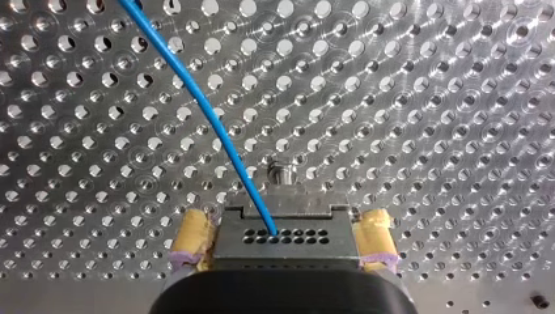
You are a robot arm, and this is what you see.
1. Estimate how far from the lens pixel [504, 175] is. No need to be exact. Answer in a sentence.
It's roughly 0.26 m from the lens.
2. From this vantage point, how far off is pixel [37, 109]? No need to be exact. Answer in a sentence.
It's roughly 0.23 m from the lens.
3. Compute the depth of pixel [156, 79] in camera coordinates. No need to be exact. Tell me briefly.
Depth: 0.23 m.
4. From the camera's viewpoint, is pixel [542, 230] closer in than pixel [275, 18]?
no
